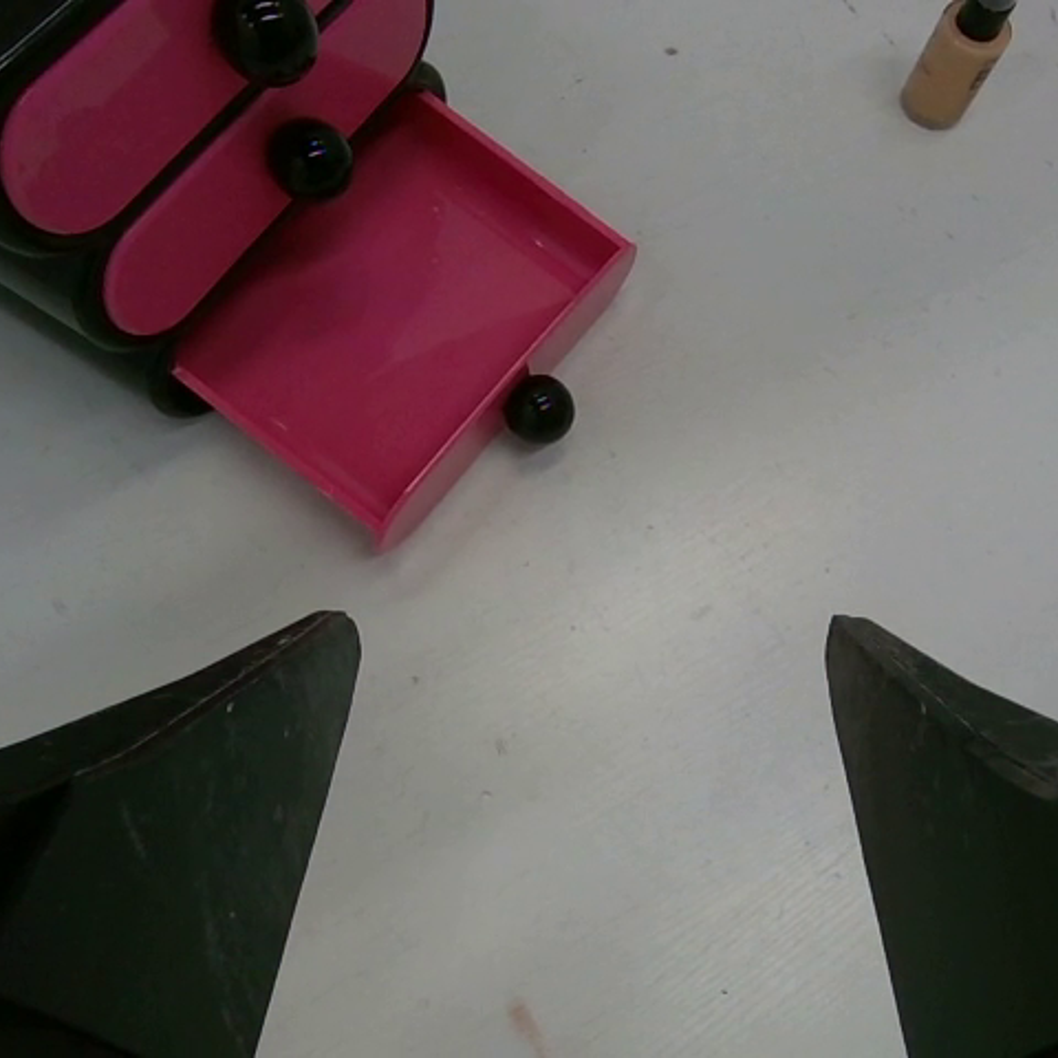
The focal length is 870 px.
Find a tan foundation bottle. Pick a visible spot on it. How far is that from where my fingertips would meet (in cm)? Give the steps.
Where the fingertips would meet: at (587, 635), depth: about 14.9 cm
Tan foundation bottle: at (970, 38), depth: about 42.3 cm
Ahead = object depth - fingertip depth = 42.3 - 14.9 = 27.4 cm
Right of the fingertips: about 18.0 cm
Down from the fingertips: about -26.3 cm
Straight-line distance = sqrt(ahead^2 + right^2 + down^2) = sqrt(27.4^2 + 18.0^2 + (-26.3)^2) = 42.0 cm
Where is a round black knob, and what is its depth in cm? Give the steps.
Position in the image: (270, 38)
Opposite edges: (221, 44), (318, 44)
Span in the image = 318 - 221 = 97 px
Actual span: about 2.8 cm
Distance from the camera = focal length * actual span / span in the image = 870 * 2.8 / 97 = 25.1 cm
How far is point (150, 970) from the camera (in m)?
0.088
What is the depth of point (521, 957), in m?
0.335
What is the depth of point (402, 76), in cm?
36.1
